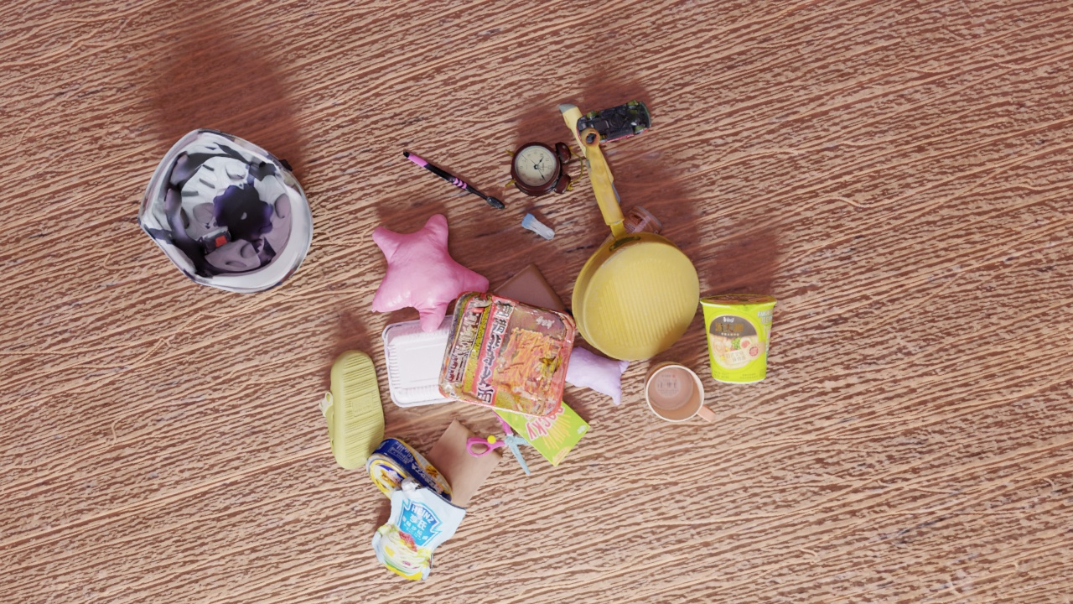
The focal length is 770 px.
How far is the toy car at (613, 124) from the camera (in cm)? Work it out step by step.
Opposite edges: (577, 130), (649, 112)
Real span across the view ≈ 11.5 cm
Span in the image = √((649 − 577)² + (130 − 112)²) = 74 px
Depth = focal length × real span / span in the image = 770 × 11.5 / 74 = 119.7 cm
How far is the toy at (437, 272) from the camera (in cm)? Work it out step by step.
Opposite edges: (431, 216), (430, 332)
Real span across the view ≈ 18.1 cm
Span in the image = √((431 − 430)² + (332 − 216)²) = 116 px
Depth = focal length × real span / span in the image = 770 × 18.1 / 116 = 120.1 cm
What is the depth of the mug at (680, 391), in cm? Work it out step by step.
Opposite edges: (651, 370), (715, 420)
Real span across the view ≈ 12.3 cm
Span in the image = √((715 − 651)² + (420 − 370)²) = 81 px
Depth = focal length × real span / span in the image = 770 × 12.3 / 81 = 116.9 cm
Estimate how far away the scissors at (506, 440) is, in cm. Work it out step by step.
Opposite edges: (467, 440), (530, 474)
Real span across the view ≈ 11.4 cm
Span in the image = √((530 − 467)² + (474 − 440)²) = 72 px
Depth = focal length × real span / span in the image = 770 × 11.4 / 72 = 121.9 cm
